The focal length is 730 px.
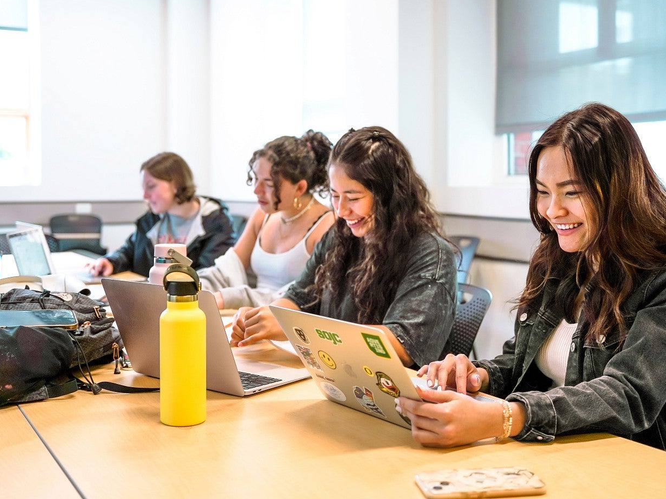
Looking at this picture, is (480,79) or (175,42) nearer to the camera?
(480,79)

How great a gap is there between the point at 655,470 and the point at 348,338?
0.48 m

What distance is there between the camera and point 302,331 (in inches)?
50.4

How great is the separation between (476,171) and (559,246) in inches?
84.3

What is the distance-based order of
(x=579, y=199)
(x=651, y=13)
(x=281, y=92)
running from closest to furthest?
(x=579, y=199) < (x=651, y=13) < (x=281, y=92)

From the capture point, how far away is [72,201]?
19.4 feet

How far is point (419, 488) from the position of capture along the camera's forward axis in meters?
0.97

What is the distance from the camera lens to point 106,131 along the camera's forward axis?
6.01m

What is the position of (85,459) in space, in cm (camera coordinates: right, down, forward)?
(-37, 31, 109)

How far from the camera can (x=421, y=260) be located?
73.1 inches

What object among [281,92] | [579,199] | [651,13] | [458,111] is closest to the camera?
[579,199]

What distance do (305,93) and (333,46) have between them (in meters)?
0.47

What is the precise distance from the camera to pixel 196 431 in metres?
1.21

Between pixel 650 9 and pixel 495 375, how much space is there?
6.44 ft

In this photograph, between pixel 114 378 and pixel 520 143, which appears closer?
pixel 114 378

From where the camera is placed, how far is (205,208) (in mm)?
3719

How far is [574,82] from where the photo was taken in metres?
3.16

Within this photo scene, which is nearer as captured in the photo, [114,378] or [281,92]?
[114,378]

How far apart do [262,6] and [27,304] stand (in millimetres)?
4227

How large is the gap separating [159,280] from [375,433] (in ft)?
3.29

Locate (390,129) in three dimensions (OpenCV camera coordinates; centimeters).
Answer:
(28, -59, 358)

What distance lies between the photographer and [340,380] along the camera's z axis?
129 cm

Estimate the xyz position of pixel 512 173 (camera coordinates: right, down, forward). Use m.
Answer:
(0.90, -0.38, 3.65)
